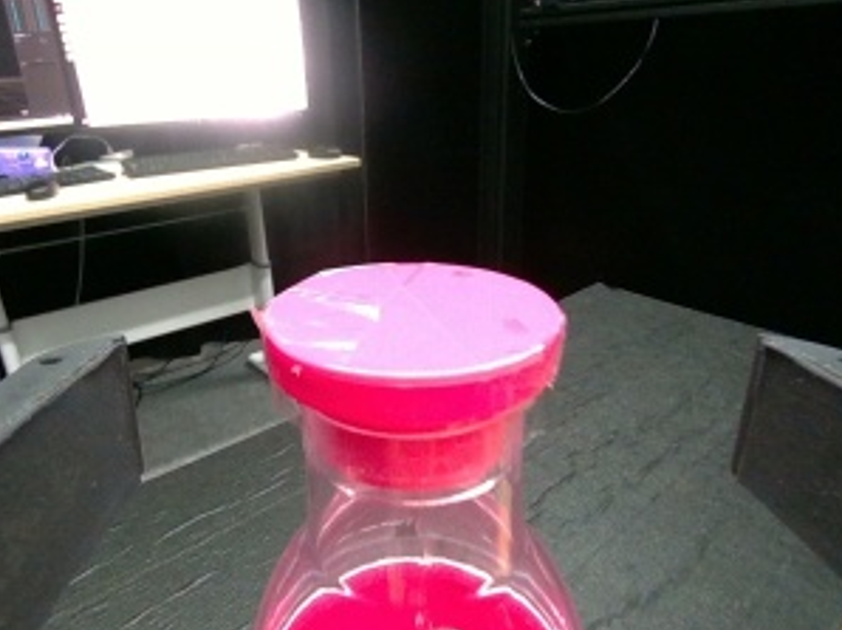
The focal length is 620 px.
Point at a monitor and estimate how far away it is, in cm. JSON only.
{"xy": [185, 49], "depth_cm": 159.7}
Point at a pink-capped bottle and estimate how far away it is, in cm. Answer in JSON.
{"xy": [411, 346], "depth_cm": 7.7}
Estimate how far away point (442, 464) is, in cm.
7.8
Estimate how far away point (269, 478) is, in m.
0.247
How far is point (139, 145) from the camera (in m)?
1.683
